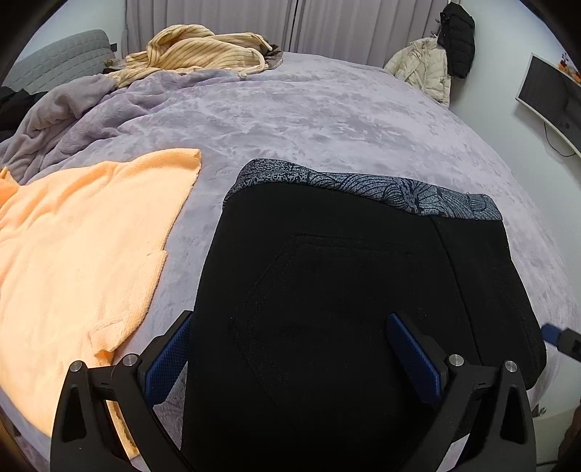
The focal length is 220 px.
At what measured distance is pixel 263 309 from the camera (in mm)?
96

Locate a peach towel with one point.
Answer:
[73, 261]

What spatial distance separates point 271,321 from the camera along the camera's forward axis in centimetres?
9.5

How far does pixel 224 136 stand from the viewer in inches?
10.86

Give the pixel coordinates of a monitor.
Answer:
(548,98)

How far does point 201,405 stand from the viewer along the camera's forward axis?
0.072m

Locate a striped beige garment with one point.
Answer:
(203, 47)

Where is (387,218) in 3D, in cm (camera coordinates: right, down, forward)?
(6.2, -1.9, 13.7)

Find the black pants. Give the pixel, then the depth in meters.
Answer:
(327, 291), 0.107 meters

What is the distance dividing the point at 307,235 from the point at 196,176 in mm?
171

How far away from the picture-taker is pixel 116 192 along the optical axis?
0.199 m

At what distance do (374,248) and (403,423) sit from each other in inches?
3.82

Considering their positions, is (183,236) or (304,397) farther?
(183,236)

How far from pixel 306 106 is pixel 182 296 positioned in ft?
1.251

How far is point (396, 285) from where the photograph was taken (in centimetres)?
11.5

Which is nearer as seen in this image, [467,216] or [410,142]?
[467,216]

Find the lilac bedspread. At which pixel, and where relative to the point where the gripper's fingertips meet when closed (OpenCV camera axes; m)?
(327,109), offset (0.066, -0.293, 0.230)

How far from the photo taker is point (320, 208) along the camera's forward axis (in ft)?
0.426

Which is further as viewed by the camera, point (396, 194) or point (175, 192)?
point (175, 192)

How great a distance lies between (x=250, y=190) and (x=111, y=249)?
142 mm

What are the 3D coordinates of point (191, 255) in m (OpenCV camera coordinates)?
(-0.080, 0.006, 0.166)

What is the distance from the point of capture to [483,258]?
0.131 meters
